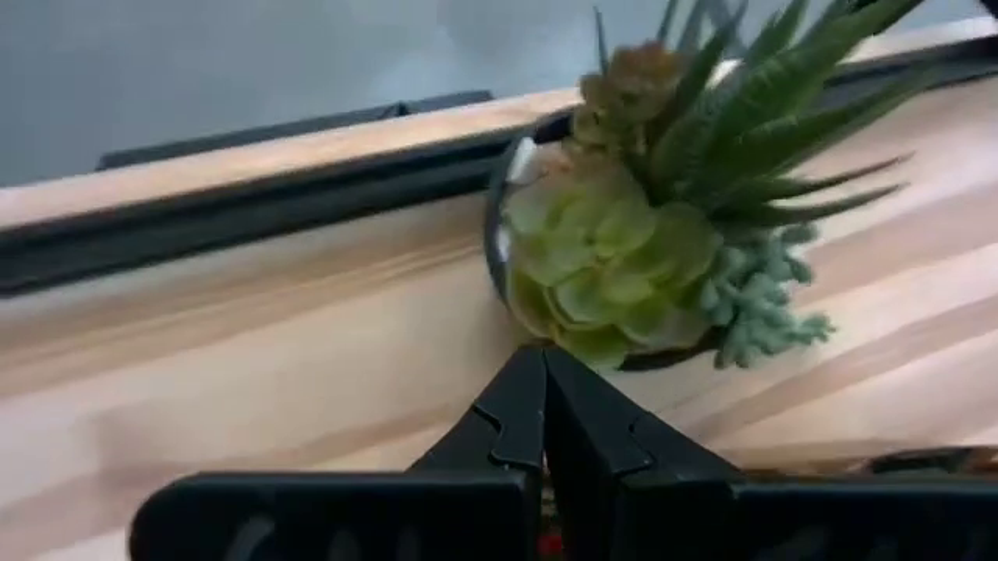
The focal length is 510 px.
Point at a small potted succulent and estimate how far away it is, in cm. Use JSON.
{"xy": [649, 225], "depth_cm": 15.7}
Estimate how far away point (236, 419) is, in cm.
19.5
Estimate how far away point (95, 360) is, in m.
0.19
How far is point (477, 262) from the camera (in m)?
0.23
